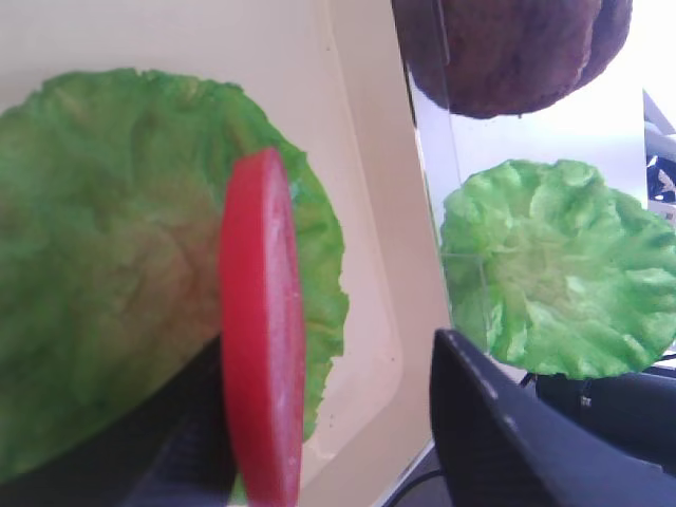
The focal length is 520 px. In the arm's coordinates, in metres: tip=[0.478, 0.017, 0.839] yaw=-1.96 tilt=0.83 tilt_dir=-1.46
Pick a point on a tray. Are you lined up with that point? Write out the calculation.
Tray: at (318, 62)
Where the gripper would land if lowered vertically: (240, 325)
Offset right in the picture ≈ 0.049 m
Offset up in the picture ≈ 0.090 m
Picture right, in the arm's axes = (cos(yaw), sin(yaw)) = (cos(-1.96), sin(-1.96)) = (-0.379, -0.925)
Picture up, in the arm's axes = (-sin(yaw), cos(yaw)) = (0.925, -0.379)
Move = offset right × picture right + offset up × picture up = 0.049 × (-0.379, -0.925) + 0.090 × (0.925, -0.379) = (0.065, -0.079) m
New position = tip + move = (0.478, 0.017) + (0.065, -0.079) = (0.543, -0.062) m
Distance to move = √(0.065² + (-0.079)²) = 0.102 m
Lined up (within 0.02 m)? 0.102 ≥ 0.02, so no
